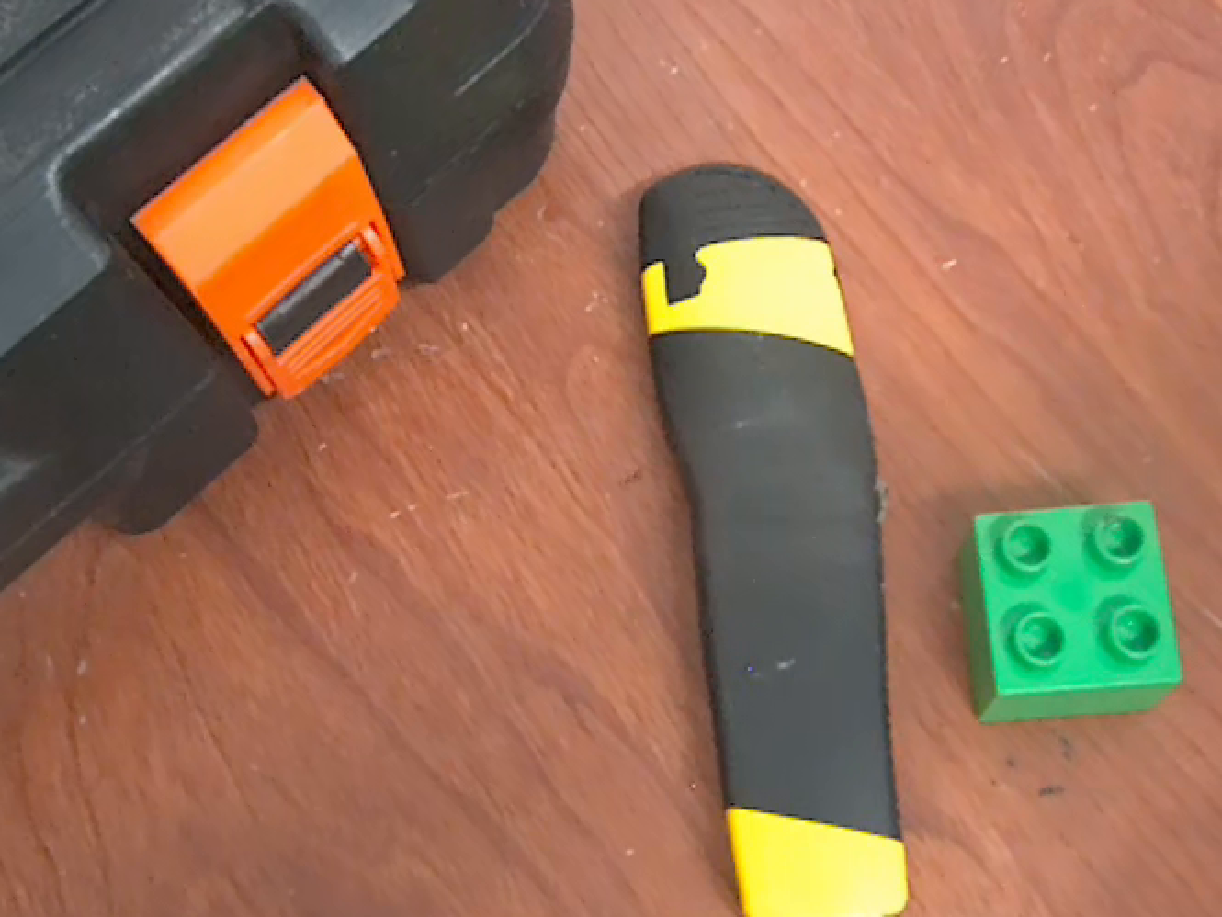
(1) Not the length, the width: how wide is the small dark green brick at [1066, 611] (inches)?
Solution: I'd estimate 1.4 inches.
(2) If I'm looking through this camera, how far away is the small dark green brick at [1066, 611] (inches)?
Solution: Maybe 8.6 inches.
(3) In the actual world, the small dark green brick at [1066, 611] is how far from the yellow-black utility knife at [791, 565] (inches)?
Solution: They're about 1.9 inches apart.
